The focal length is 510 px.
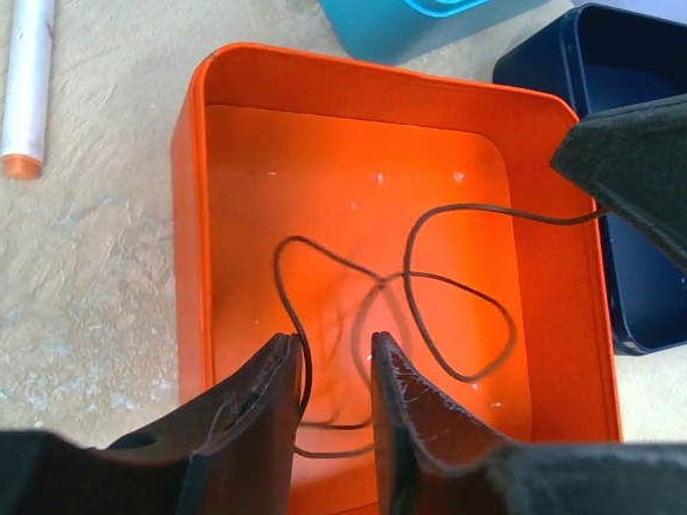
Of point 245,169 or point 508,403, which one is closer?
point 245,169

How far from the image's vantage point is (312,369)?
9.03 inches

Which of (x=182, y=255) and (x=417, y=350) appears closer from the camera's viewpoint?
(x=182, y=255)

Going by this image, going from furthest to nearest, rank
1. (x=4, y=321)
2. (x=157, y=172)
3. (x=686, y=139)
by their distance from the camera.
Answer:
(x=157, y=172) > (x=4, y=321) > (x=686, y=139)

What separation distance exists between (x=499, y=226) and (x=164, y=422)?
23.9 cm

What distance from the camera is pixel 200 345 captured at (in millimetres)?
164

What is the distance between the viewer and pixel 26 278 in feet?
0.62

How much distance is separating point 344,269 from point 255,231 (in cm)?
4.6

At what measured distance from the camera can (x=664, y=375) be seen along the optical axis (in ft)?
1.09

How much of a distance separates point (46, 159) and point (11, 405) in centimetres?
9.2

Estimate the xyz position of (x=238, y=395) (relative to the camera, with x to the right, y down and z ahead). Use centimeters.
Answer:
(-1.9, 2.5, 9.4)

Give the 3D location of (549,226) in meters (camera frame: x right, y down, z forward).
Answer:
(0.109, -0.016, 0.264)

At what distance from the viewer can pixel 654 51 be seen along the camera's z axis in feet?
1.05

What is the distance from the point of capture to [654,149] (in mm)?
108

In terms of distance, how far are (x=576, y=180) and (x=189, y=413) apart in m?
0.10

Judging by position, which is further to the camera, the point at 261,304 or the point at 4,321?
the point at 261,304

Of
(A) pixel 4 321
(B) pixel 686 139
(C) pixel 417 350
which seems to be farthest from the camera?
(C) pixel 417 350

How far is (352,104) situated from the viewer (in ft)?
0.77

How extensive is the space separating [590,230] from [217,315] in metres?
0.18

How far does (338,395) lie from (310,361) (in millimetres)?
21

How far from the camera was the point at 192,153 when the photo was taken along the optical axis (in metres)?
0.17

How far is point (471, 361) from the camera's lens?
266mm

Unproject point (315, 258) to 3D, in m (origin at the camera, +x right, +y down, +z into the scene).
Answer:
(-0.013, 0.001, 0.237)
